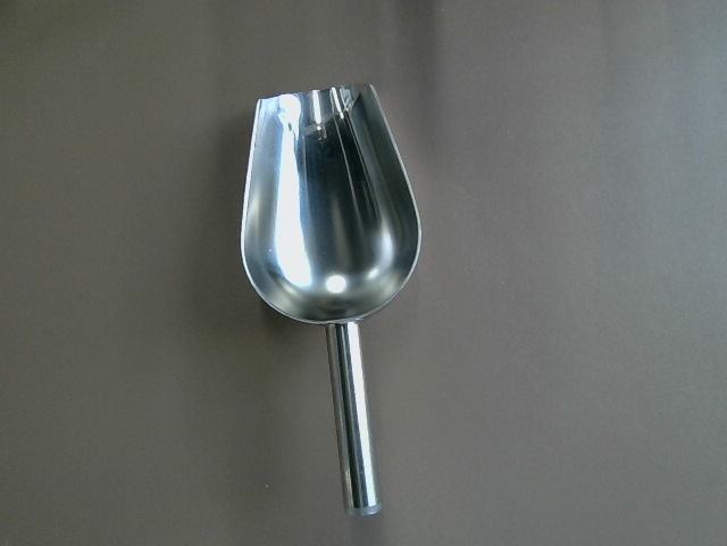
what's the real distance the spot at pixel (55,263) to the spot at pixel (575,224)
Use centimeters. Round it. Around 32 centimetres.
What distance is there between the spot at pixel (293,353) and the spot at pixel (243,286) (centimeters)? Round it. Around 5 centimetres.
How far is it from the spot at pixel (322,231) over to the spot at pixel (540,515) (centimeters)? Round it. Around 21 centimetres.
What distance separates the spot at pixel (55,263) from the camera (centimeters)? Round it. Around 33 centimetres.
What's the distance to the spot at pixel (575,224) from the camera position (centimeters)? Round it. Around 31 centimetres.
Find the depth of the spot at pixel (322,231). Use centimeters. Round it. Around 30 centimetres.
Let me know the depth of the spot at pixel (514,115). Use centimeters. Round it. Around 32 centimetres.
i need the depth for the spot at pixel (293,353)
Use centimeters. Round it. Around 32 centimetres.
